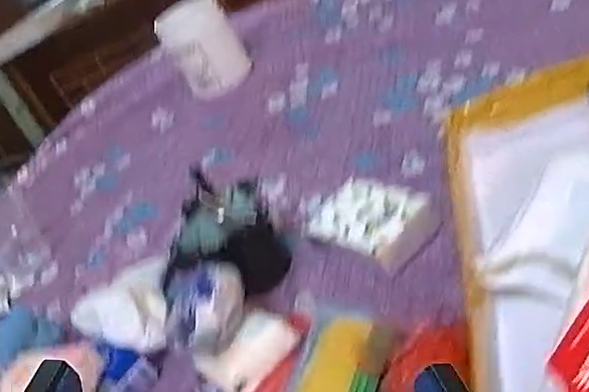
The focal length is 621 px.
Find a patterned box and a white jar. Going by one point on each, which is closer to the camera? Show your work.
Patterned box: pixel (368, 218), depth ≈ 37.6 cm
White jar: pixel (203, 42), depth ≈ 71.2 cm
Depths: 37.6 < 71.2
Closer: patterned box
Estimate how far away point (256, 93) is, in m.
0.695
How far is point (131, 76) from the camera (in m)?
0.873
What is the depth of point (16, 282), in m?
0.591
